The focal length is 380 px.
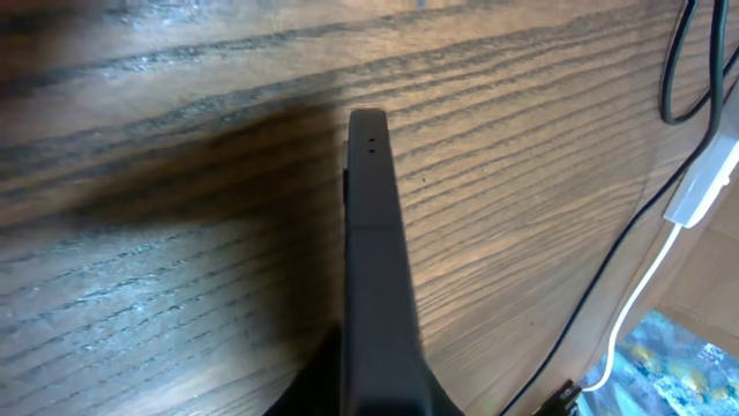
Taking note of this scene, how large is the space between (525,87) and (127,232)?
0.143 meters

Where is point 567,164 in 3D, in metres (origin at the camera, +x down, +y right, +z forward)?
(-0.024, 0.107, 0.203)

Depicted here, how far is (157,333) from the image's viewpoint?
99mm

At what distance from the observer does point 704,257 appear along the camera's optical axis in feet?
2.370

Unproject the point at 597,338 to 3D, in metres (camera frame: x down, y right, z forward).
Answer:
(0.186, 0.327, 0.535)

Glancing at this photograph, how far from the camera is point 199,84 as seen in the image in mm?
78

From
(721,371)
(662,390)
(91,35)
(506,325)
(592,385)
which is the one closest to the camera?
(91,35)

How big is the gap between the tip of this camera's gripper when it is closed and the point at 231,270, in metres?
0.042

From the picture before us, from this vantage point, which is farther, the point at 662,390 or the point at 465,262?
the point at 662,390

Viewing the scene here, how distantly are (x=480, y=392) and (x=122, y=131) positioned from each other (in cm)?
31.3

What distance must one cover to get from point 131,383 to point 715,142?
489 millimetres

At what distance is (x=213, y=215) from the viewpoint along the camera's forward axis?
0.093m

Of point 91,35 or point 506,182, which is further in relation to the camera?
point 506,182

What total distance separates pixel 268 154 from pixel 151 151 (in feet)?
0.085

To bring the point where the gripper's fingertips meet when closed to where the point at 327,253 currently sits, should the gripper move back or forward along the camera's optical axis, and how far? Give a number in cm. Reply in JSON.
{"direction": "forward", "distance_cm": 2.8}

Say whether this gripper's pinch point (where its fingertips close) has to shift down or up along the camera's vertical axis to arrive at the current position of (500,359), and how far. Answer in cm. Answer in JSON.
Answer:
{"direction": "down", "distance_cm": 8.5}

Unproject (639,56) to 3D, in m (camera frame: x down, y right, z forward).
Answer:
(-0.080, 0.142, 0.196)

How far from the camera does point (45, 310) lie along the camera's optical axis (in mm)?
80

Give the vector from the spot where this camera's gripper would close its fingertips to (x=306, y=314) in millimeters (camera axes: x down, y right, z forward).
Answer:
(3, -21, 36)

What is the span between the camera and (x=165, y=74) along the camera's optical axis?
7.4 centimetres

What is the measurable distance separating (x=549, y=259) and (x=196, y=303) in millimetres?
228

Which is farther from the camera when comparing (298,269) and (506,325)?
(506,325)

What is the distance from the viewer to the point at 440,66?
0.380 ft

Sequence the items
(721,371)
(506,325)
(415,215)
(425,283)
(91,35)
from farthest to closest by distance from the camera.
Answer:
(721,371) > (506,325) > (425,283) > (415,215) > (91,35)

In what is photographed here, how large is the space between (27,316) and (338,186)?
7.7cm

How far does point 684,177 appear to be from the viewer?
1.278 ft

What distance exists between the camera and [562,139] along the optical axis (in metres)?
0.187
